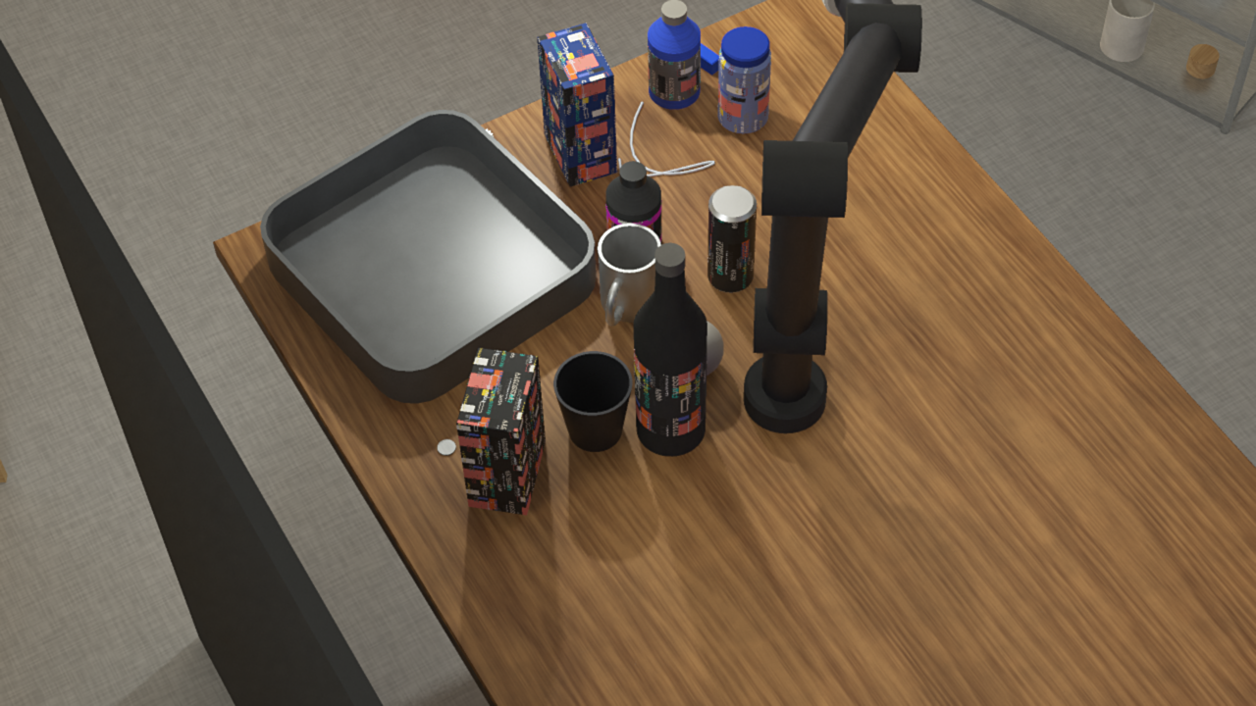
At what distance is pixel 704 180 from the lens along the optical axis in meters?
2.571

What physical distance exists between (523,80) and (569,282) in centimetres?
142.8

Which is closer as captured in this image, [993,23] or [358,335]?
[358,335]

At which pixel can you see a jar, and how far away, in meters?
(744, 79), 2.531 meters

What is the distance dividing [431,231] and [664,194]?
280 mm

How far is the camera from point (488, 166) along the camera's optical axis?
2.582m

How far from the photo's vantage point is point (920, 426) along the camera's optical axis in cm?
235.6

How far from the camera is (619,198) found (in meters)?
2.424

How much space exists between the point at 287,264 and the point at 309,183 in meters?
0.120

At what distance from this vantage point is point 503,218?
2.539 metres

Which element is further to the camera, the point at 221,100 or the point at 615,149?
the point at 221,100

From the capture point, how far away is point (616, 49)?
12.549 ft

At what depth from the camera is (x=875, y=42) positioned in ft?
7.034

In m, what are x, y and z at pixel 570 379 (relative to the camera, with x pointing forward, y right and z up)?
(2.327, -0.062, -0.029)

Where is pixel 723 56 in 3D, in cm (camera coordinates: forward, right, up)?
(252.7, 11.2, 34.7)

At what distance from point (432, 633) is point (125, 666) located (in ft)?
1.455

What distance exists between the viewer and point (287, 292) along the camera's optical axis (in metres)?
2.482
